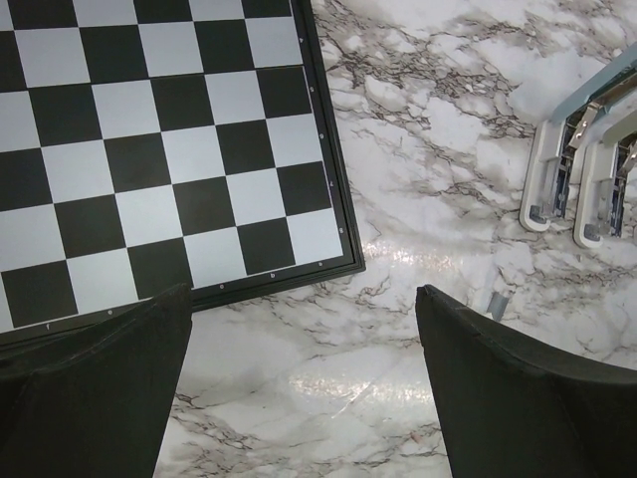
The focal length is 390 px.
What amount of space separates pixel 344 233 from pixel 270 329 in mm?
91

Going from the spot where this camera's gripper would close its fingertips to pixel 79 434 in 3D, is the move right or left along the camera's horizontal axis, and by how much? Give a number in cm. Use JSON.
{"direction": "left", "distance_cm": 4.3}

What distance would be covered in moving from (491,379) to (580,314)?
36.0 cm

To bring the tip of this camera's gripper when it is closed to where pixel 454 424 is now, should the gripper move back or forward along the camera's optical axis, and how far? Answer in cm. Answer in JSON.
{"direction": "back", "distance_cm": 4.1}

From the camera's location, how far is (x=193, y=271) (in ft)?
0.856

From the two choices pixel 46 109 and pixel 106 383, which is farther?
pixel 46 109

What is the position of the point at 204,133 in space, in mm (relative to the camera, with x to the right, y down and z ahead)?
(-80, -75, 265)

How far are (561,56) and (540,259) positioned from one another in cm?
20.0

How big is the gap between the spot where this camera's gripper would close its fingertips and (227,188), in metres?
0.144

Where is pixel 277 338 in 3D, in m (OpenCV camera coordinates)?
(-0.033, 0.071, 0.295)

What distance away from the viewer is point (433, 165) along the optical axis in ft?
1.098

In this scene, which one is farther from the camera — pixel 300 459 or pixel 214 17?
pixel 300 459

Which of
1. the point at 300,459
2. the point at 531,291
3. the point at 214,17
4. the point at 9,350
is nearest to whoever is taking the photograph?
the point at 9,350

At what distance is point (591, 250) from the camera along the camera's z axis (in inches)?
14.86

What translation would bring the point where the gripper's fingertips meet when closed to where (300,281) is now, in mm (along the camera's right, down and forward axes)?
(-9, 8, 130)

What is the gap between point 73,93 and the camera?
24.4 cm

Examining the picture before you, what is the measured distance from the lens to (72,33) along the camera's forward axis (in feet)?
0.804

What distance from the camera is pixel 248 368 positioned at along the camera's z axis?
0.946 ft

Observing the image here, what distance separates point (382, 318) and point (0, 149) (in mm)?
284

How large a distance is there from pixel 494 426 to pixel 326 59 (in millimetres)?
298

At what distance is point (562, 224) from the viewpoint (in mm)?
369

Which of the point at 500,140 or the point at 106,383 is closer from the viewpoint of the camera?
the point at 106,383

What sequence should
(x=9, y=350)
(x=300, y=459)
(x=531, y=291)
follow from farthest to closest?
(x=531, y=291)
(x=300, y=459)
(x=9, y=350)

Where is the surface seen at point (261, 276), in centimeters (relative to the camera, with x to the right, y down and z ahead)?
(-4.2, 2.3, 27.3)

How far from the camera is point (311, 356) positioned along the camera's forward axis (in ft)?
0.988

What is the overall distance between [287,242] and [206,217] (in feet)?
0.190

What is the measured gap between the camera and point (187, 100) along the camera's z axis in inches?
10.34
